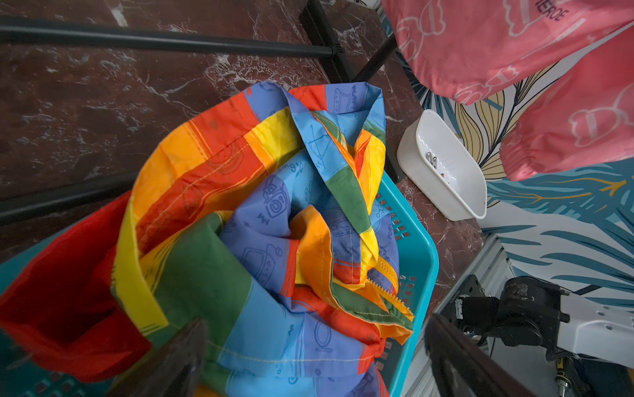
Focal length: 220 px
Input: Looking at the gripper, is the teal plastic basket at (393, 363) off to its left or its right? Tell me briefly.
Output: Right!
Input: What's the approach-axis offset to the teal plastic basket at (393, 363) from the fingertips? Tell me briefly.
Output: 63 mm.
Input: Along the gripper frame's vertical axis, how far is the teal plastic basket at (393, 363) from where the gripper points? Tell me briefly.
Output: Approximately 146 mm down.
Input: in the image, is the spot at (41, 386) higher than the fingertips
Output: No.
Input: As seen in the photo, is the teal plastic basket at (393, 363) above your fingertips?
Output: No.
